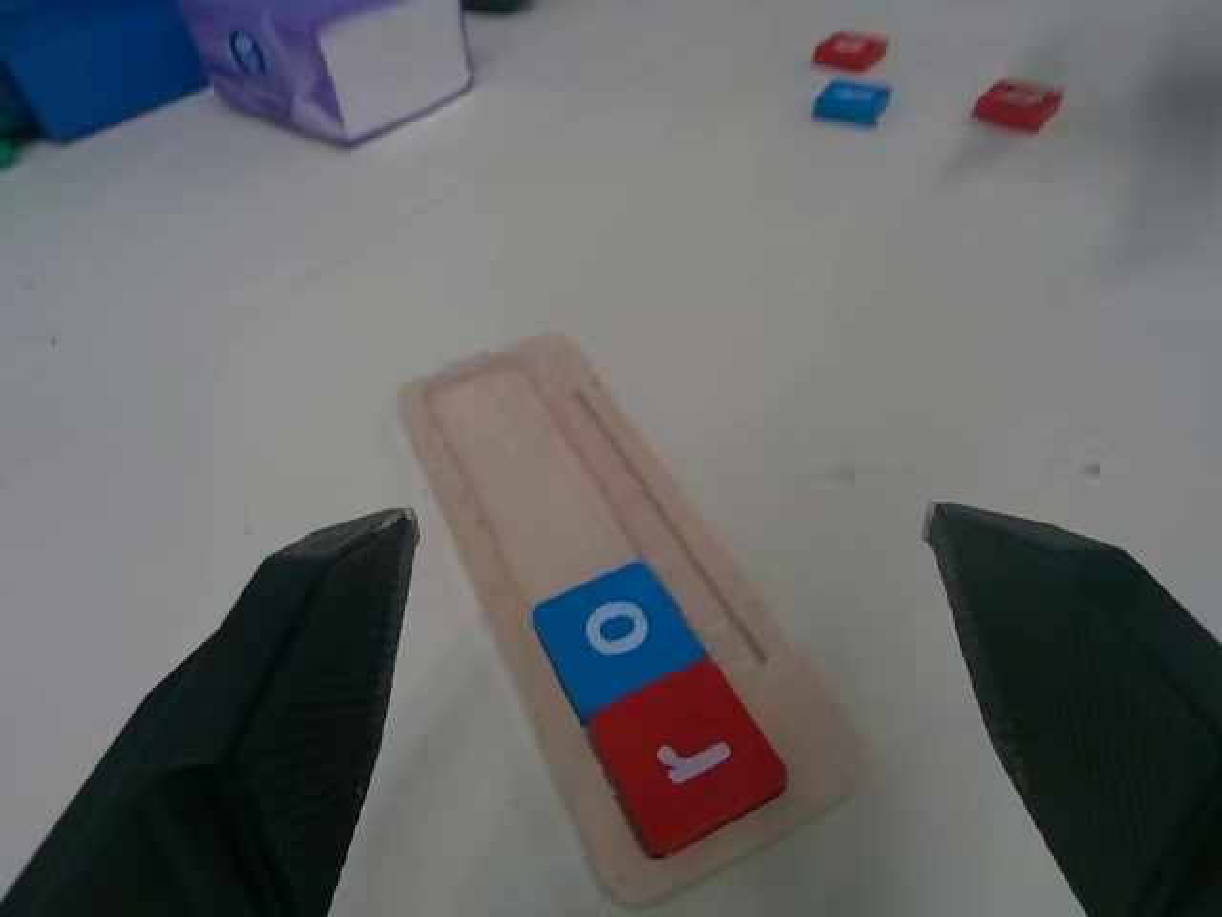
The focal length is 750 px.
Input: Find the true width of the wooden tray at (554, 495).
Output: Somewhere near 0.064m.
